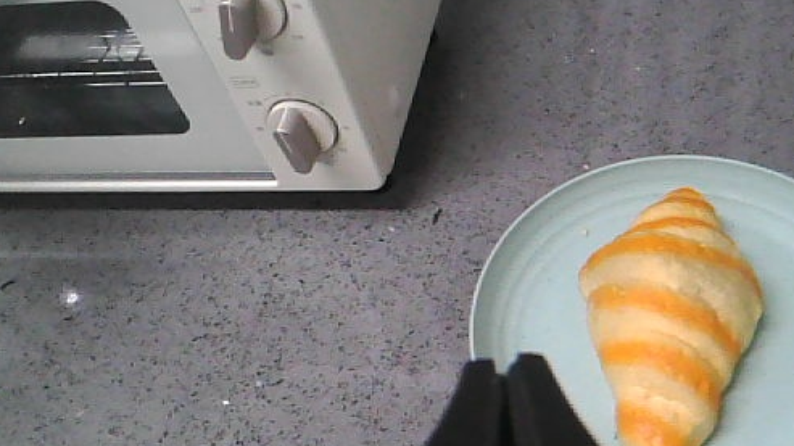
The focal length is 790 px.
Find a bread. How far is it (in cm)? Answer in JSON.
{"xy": [672, 290], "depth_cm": 34.9}
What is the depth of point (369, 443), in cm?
37.4
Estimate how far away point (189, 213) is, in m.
0.496
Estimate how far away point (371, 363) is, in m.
0.403
